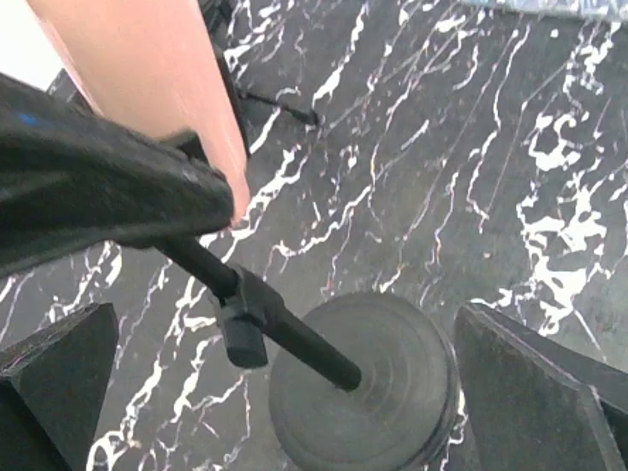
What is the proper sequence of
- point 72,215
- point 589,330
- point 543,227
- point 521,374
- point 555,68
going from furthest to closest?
point 555,68 > point 543,227 > point 589,330 > point 72,215 > point 521,374

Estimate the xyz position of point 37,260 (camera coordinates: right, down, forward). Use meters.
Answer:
(-0.061, 0.006, 0.133)

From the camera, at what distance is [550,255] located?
353 millimetres

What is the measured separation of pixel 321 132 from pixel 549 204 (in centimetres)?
18.3

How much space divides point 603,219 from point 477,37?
17.6 centimetres

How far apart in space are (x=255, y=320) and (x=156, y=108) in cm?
12.7

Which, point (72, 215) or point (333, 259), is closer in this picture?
point (72, 215)

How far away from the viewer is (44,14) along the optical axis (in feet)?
0.39

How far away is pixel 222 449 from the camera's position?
384 millimetres

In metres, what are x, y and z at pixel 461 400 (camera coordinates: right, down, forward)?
(0.080, 0.090, 0.336)

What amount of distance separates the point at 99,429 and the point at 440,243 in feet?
0.90

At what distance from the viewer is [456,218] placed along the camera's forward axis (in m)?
0.39

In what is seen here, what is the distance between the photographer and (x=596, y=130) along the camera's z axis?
14.83 inches

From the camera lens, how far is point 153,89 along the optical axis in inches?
5.29

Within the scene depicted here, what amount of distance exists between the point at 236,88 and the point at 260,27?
0.07 metres

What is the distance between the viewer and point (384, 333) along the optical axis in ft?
1.22

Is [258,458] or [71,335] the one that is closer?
[71,335]

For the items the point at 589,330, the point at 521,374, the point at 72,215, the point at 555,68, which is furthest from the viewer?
the point at 555,68

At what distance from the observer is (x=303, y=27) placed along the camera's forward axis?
21.56 inches

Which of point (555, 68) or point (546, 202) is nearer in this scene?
point (546, 202)

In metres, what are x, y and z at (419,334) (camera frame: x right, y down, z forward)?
(0.061, 0.058, 0.363)

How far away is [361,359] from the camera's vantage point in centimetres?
37.0

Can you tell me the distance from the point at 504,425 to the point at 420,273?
26.8 cm
